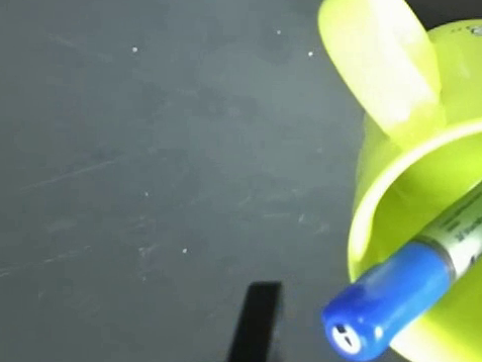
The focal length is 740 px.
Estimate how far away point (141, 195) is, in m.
0.308
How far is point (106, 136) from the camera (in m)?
0.295
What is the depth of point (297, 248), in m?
0.317
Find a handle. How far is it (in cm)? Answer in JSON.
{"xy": [370, 27], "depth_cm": 19.4}
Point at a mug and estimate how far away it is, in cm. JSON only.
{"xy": [464, 86], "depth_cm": 20.4}
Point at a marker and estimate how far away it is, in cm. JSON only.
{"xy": [401, 285], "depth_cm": 19.3}
